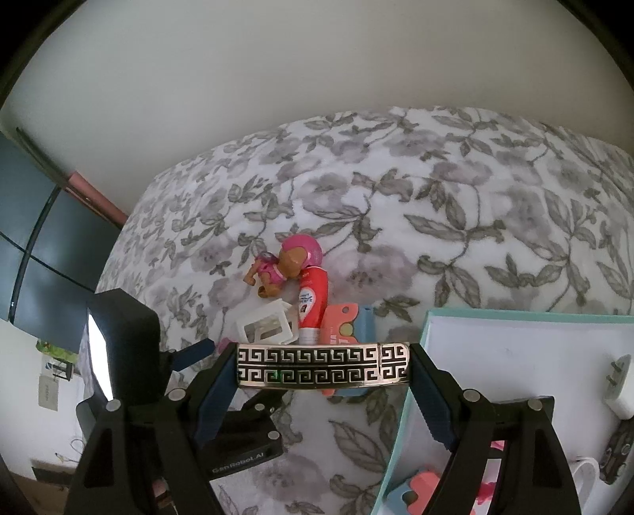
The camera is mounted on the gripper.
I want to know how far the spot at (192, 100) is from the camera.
39.1 cm.
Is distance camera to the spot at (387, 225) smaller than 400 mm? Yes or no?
Yes.
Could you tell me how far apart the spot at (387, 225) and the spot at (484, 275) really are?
9.9 cm.
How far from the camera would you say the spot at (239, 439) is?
10.0 cm.
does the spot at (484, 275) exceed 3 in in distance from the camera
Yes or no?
Yes.
